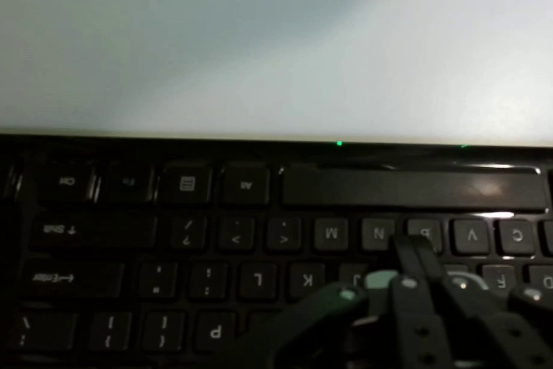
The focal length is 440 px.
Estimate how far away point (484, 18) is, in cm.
23.2
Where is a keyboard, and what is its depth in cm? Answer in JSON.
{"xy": [330, 235], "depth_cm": 17.7}
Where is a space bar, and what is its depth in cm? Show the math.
Position in the image: (413, 189)
Endpoints: (282, 185), (544, 192)
Apparent size = √((544 - 282)² + (192 - 185)²) = 262 px
True size ≈ 11.1 cm
Distance = focal length × true size / apparent size = 440 × 11.1 / 262 = 18.6 cm
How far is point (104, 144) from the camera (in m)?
0.19
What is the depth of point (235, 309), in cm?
16.8
